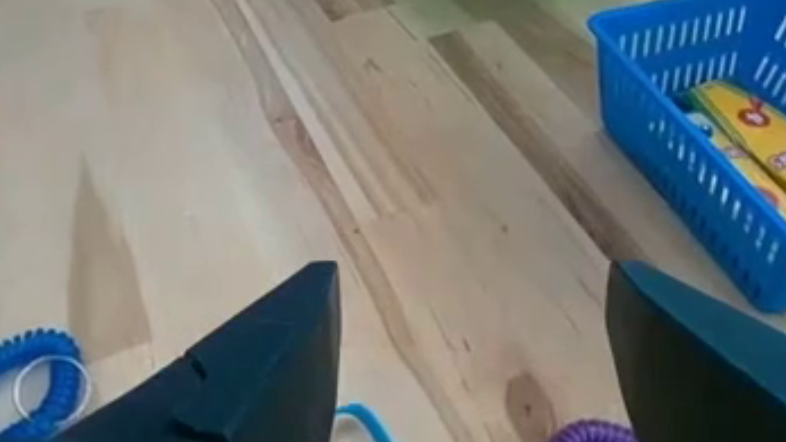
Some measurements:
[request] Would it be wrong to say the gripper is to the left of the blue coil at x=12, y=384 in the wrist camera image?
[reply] yes
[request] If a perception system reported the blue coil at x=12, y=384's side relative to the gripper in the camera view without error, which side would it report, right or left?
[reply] left
